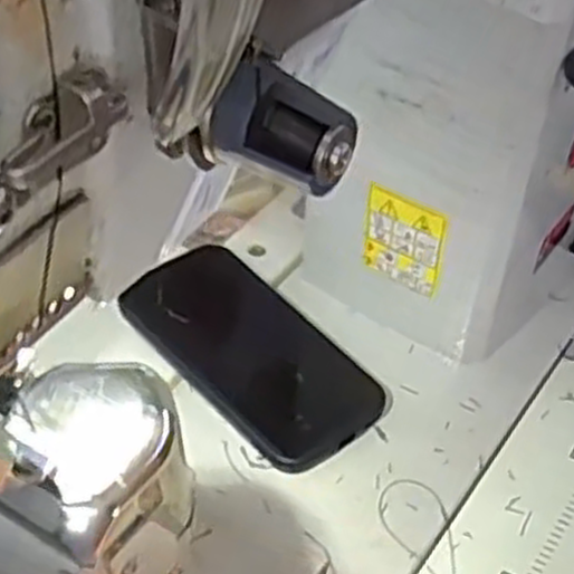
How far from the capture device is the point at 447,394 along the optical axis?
0.534 metres

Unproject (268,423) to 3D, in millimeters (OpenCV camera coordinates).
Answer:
(-11, 77, 504)

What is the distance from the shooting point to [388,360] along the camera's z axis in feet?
1.809

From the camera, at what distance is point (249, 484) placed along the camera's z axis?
1.592 ft

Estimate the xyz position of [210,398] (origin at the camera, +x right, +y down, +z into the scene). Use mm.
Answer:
(-43, 64, 515)

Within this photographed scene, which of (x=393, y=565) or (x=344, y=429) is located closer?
(x=393, y=565)

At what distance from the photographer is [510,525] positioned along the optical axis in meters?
0.465

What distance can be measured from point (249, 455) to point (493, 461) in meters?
0.140

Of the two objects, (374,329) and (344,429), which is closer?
(344,429)

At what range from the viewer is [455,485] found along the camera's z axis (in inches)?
19.17

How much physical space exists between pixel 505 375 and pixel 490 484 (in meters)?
0.086

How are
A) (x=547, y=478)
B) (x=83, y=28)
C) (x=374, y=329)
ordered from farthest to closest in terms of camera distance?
(x=374, y=329) > (x=547, y=478) > (x=83, y=28)

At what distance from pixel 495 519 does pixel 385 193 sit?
19.0 centimetres

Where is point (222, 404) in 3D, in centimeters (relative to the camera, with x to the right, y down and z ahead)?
(-3.6, 6.7, 51.0)

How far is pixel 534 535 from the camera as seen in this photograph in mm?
458

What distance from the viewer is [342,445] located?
0.504m

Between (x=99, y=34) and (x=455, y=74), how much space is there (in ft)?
0.944

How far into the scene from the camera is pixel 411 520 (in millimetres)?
471

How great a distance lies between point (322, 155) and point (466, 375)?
380 mm

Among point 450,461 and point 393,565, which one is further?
point 450,461

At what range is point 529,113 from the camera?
43.0 centimetres

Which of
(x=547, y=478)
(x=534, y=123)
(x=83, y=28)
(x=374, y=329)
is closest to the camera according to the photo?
(x=83, y=28)

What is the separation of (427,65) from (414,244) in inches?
4.19
